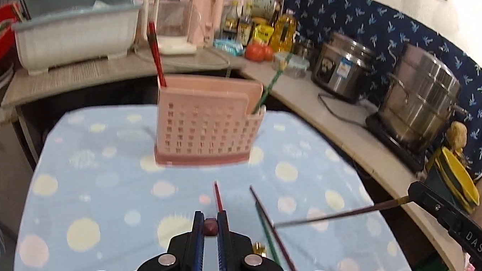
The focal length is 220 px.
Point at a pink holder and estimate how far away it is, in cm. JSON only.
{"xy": [206, 122], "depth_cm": 34.9}
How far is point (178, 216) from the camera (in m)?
0.316
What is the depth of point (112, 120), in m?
0.461
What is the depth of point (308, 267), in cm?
28.0
